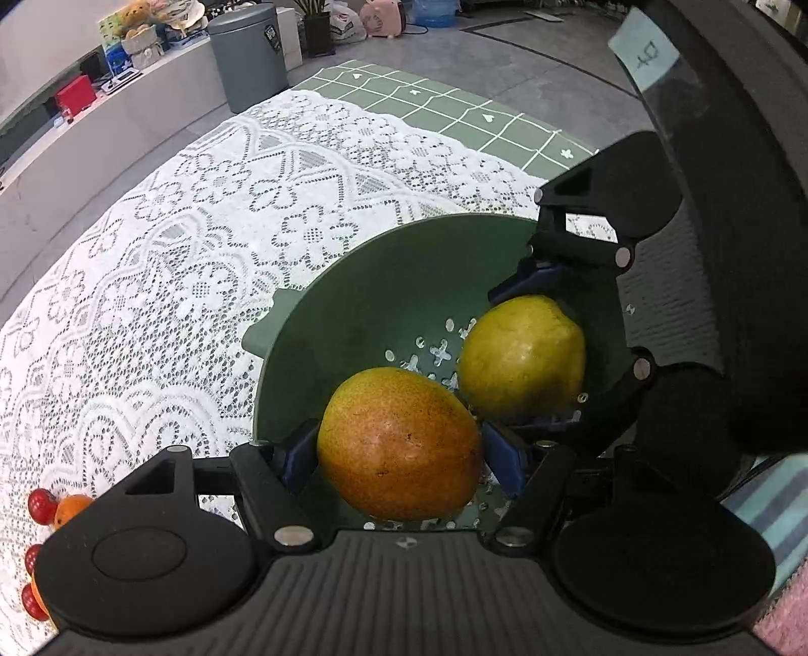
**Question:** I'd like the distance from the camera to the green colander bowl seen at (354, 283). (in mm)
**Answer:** 175 millimetres

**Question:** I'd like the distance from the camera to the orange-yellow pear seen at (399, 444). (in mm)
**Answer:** 116 millimetres

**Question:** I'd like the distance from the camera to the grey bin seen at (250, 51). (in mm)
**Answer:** 916 millimetres

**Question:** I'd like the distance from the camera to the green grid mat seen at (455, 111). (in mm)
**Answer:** 375 millimetres

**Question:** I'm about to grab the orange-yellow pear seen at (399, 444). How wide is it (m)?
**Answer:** 0.059 metres

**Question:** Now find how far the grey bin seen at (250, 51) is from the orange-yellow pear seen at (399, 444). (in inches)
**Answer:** 54.4 inches

